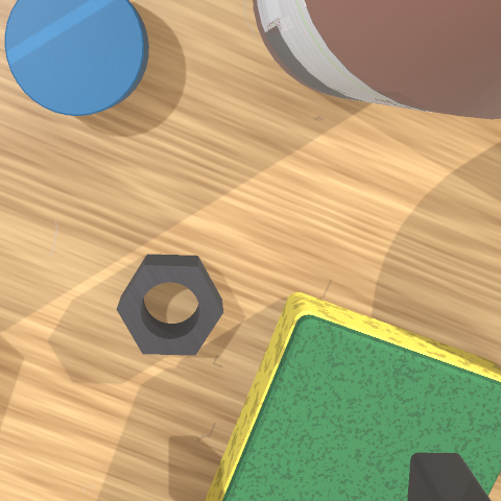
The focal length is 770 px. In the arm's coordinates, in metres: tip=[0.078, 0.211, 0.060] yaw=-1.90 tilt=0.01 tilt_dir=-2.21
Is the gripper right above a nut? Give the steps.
Nut: pixel (162, 332)
Spot straight below the gripper: (163, 303)
Error right in the picture: about 0.000 m
Error up in the picture: about -0.005 m
Picture right, in the arm's axes = (cos(yaw), sin(yaw)) = (cos(-1.90), sin(-1.90)) = (-0.323, -0.946)
Picture up, in the arm's axes = (-sin(yaw), cos(yaw)) = (0.946, -0.323)
Move = error right * picture right + error up * picture up = 0.000 * (-0.323, -0.946) + (-0.005) * (0.946, -0.323) = (-0.005, 0.002) m
Target = tip + move = (0.078, 0.211) + (-0.005, 0.002) = (0.073, 0.213) m
Length of the move = sqrt((-0.005)^2 + 0.002^2) = 0.005 m
Lined up (within 0.02 m)? 0.005 < 0.02, so yes
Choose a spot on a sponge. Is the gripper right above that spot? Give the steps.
Sponge: pixel (362, 410)
Spot straight below the gripper: (163, 303)
Error right in the picture: about 0.054 m
Error up in the picture: about -0.021 m
Picture right, in the arm's axes = (cos(yaw), sin(yaw)) = (cos(-1.90), sin(-1.90)) = (-0.323, -0.946)
Picture up, in the arm's axes = (-sin(yaw), cos(yaw)) = (0.946, -0.323)
Move = error right * picture right + error up * picture up = 0.054 * (-0.323, -0.946) + (-0.021) * (0.946, -0.323) = (-0.037, -0.044) m
Target = tip + move = (0.078, 0.211) + (-0.037, -0.044) = (0.041, 0.167) m
Length of the move = sqrt((-0.037)^2 + (-0.044)^2) = 0.057 m
Lined up (within 0.02 m)? 0.057 >= 0.02, so no
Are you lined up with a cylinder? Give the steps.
Cylinder: pixel (76, 52)
Spot straight below the gripper: (163, 303)
Error right in the picture: about -0.021 m
Error up in the picture: about 0.070 m
Picture right, in the arm's axes = (cos(yaw), sin(yaw)) = (cos(-1.90), sin(-1.90)) = (-0.323, -0.946)
Picture up, in the arm's axes = (-sin(yaw), cos(yaw)) = (0.946, -0.323)
Move = error right * picture right + error up * picture up = -0.021 * (-0.323, -0.946) + 0.070 * (0.946, -0.323) = (0.073, -0.003) m
Target = tip + move = (0.078, 0.211) + (0.073, -0.003) = (0.151, 0.208) m
Length of the move = sqrt(0.073^2 + (-0.003)^2) = 0.073 m
Lined up (within 0.02 m)? 0.073 >= 0.02, so no
